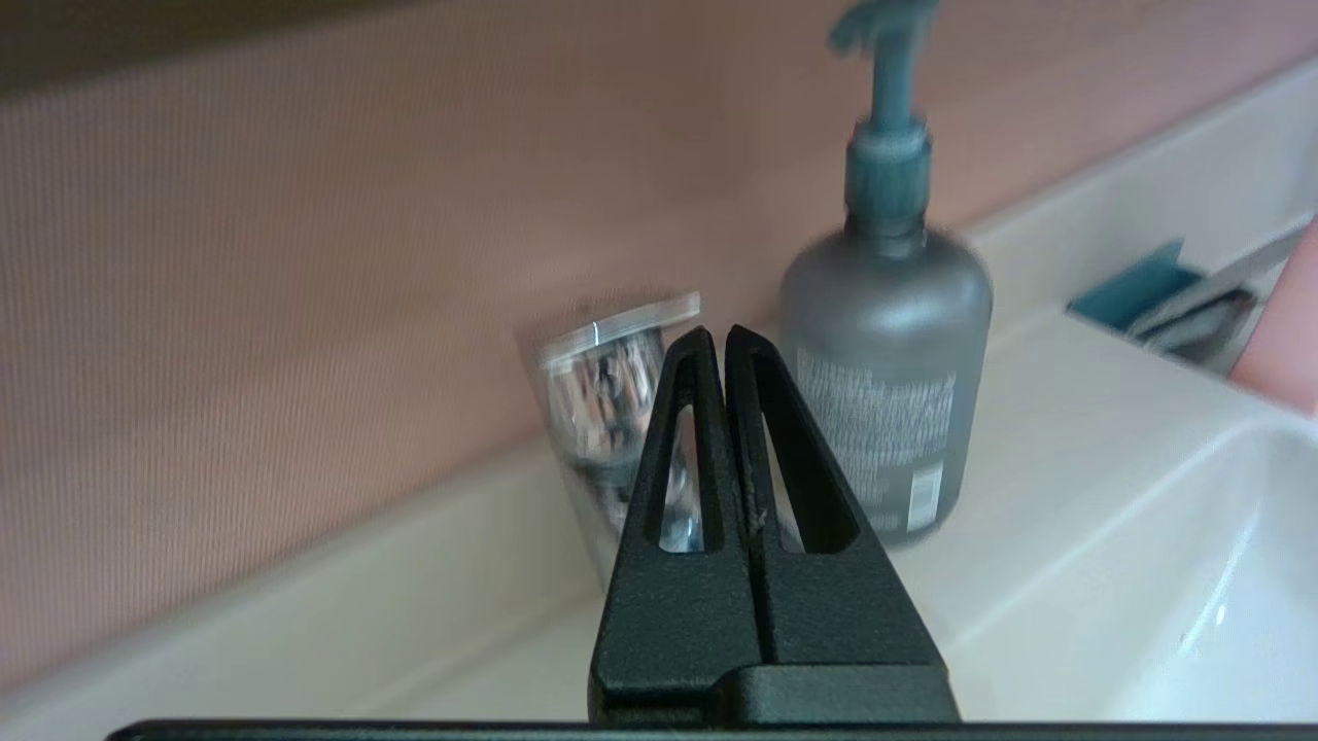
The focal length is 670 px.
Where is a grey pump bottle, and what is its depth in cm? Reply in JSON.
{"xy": [886, 296], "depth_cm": 22.6}
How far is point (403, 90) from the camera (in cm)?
20.2
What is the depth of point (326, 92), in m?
0.193
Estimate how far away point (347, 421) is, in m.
0.247
